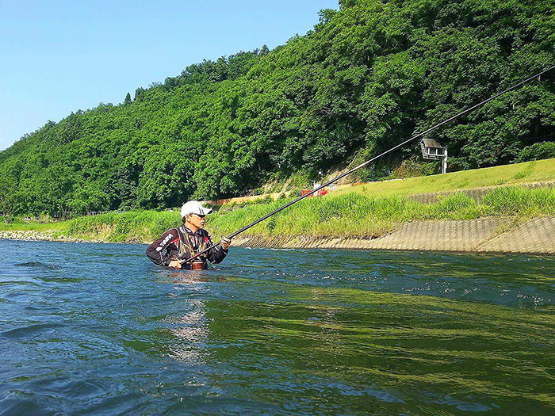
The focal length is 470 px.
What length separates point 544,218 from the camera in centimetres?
1650

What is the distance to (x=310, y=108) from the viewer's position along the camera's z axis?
51687mm

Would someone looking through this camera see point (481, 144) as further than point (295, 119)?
No

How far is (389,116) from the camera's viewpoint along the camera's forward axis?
133ft

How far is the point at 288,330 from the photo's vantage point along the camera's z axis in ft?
14.0

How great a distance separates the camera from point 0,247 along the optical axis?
84.9 feet

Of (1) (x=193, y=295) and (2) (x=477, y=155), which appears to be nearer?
(1) (x=193, y=295)

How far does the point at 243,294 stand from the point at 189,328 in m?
2.34

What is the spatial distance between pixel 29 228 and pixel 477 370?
7756 cm

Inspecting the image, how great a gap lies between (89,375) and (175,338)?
101cm

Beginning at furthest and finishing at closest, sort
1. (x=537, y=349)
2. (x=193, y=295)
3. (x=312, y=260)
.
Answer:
(x=312, y=260) → (x=193, y=295) → (x=537, y=349)

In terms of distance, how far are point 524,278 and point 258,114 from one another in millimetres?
54524

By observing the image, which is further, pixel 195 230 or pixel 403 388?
pixel 195 230

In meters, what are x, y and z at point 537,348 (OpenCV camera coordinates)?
(2.03, 1.09, 3.65)

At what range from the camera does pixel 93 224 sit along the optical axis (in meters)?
54.7

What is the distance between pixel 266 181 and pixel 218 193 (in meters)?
7.52

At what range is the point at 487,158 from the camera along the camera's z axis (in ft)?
107

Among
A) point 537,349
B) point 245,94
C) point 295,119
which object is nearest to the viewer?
point 537,349

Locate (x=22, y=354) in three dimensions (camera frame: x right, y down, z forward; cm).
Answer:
(-189, 109, 348)

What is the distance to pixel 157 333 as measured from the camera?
4.14 m

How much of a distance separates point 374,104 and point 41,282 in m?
35.4

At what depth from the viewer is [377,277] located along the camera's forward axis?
9.11 m

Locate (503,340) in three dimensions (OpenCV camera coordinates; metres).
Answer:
(1.88, 1.10, 3.91)
